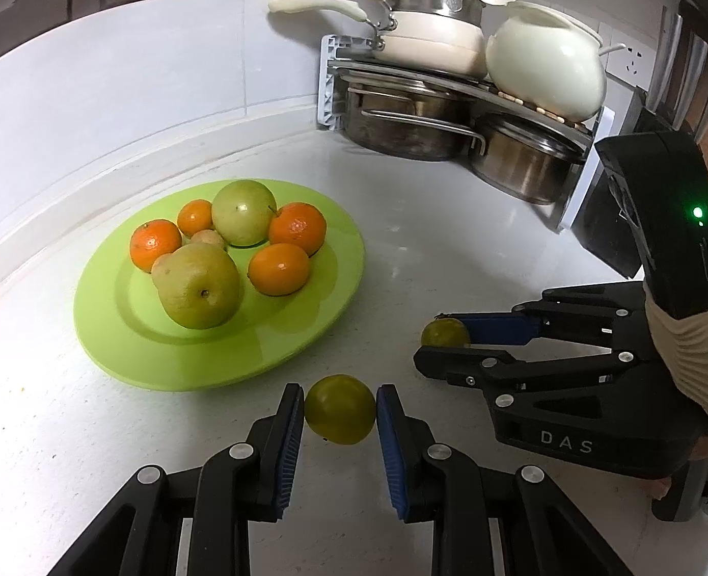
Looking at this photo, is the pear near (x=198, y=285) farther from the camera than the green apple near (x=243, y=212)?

no

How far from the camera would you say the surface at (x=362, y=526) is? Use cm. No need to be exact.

11 cm

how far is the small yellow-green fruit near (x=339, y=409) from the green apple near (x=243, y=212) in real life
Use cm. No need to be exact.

15 cm

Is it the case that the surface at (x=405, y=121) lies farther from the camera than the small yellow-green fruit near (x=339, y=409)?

yes

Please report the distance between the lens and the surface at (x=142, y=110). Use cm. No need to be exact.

26 cm

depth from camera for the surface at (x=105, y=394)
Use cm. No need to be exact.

13 cm

